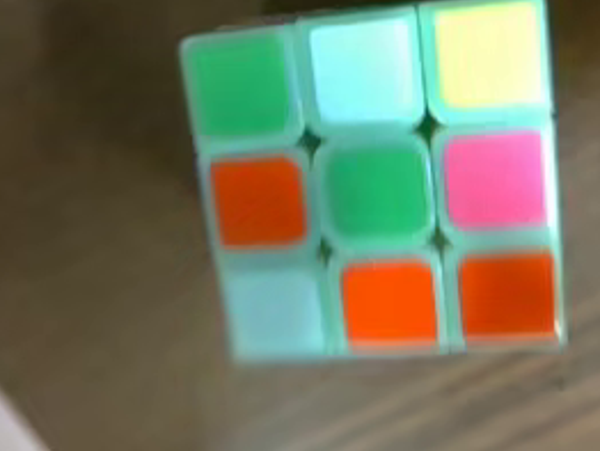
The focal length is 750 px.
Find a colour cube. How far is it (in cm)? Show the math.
Position in the image: (374, 111)
Edges: (202, 192), (553, 168)
Apparent size = sqrt((553 - 202)^2 + (192 - 168)^2) = 352 px
Physical size: about 5.7 cm
Depth = focal length * physical size / apparent size = 750 * 5.7 / 352 = 12.1 cm
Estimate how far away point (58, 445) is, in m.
0.206
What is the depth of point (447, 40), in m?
0.113
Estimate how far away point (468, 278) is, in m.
0.120
